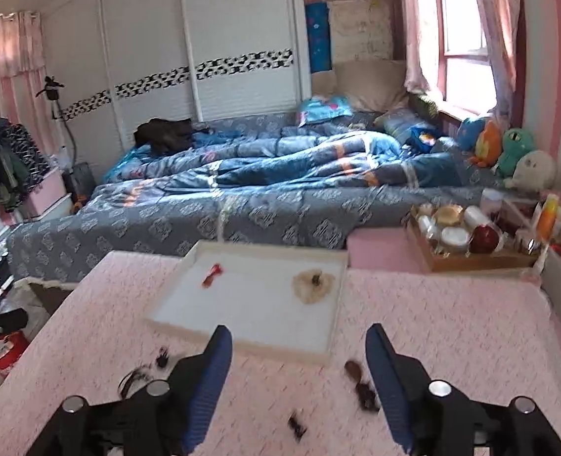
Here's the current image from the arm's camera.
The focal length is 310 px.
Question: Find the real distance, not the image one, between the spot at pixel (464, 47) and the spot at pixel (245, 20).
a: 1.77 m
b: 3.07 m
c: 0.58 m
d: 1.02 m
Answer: a: 1.77 m

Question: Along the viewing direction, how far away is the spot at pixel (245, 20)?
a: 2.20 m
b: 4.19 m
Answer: a: 2.20 m

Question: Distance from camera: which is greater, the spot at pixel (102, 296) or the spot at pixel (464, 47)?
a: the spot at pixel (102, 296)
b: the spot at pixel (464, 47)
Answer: b: the spot at pixel (464, 47)

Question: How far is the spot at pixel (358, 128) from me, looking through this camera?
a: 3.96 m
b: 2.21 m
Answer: b: 2.21 m

